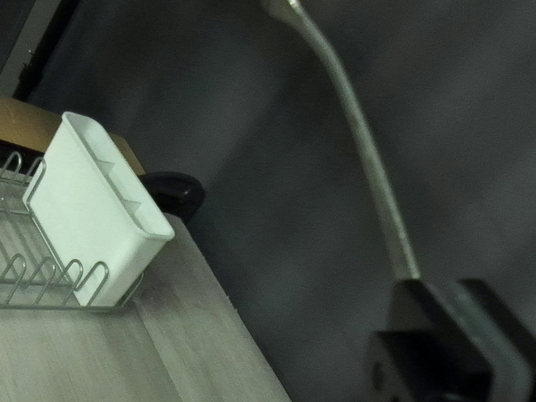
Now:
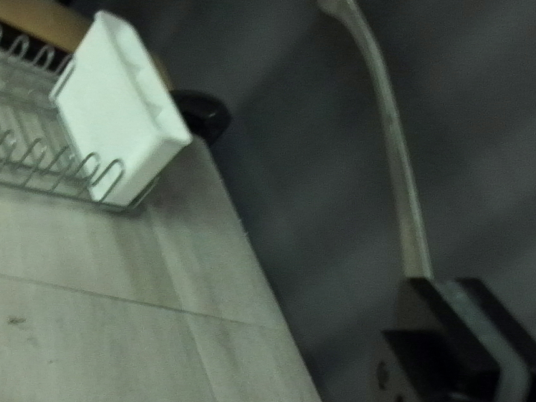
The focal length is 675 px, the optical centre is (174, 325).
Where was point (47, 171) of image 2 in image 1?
[30, 283]
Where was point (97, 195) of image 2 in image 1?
[83, 299]
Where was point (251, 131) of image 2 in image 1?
[228, 204]
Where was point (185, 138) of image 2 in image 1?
[167, 233]
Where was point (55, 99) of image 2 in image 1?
[29, 203]
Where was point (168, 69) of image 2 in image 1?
[137, 154]
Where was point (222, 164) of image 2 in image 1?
[201, 241]
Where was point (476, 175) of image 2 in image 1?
[466, 230]
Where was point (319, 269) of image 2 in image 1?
[317, 339]
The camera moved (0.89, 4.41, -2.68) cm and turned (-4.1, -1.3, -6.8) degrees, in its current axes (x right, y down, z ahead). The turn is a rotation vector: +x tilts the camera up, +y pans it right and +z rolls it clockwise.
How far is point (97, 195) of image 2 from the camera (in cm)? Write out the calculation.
In image 1: (83, 299)
Lens distortion: small
Corrected for the turn = (83, 299) rotated by (4.1, 1.3, 6.8) degrees = (105, 241)
Shift in y = 241 − 195 = 46 px
Pixels from centre = 241 − 325 = -84 px
Depth = (focal length × move down − pixels from centre × move ahead) / shift = (675 × 4.41 − (-84) × (-2.68)) / 46 = (2976.75 − 225.12) / 46 = 2751.63 / 46 = 59.8 cm
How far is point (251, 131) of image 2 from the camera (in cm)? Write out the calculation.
In image 1: (228, 204)
Lens distortion: small
Corrected for the turn = (228, 204) rotated by (4.1, 1.3, 6.8) degrees = (261, 162)
Shift in y = 162 − 131 = 31 px
Pixels from centre = 162 − 325 = -163 px
Depth = (focal length × move down − pixels from centre × move ahead) / shift = (675 × 4.41 − (-163) × (-2.68)) / 31 = (2976.75 − 436.84) / 31 = 2539.91 / 31 = 81.9 cm
